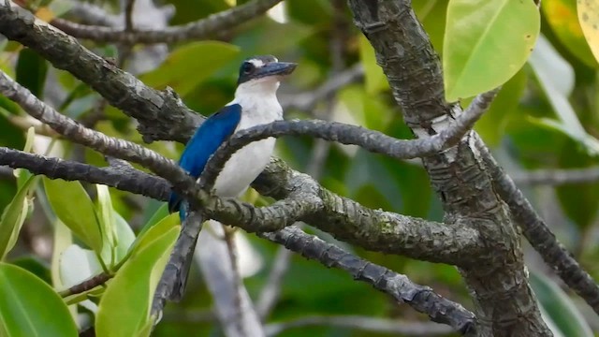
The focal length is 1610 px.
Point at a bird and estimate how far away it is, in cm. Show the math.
Location: (226, 124)
Edge pixels: (170, 295), (273, 57)
Apparent size = √((273 - 170)² + (295 - 57)²) = 259 px
Real size ≈ 22.0 cm
Distance = focal length · real size / apparent size = 1610 · 22.0 / 259 = 136.8 cm
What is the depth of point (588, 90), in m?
2.054
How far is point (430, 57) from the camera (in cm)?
119.9
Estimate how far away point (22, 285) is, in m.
1.184
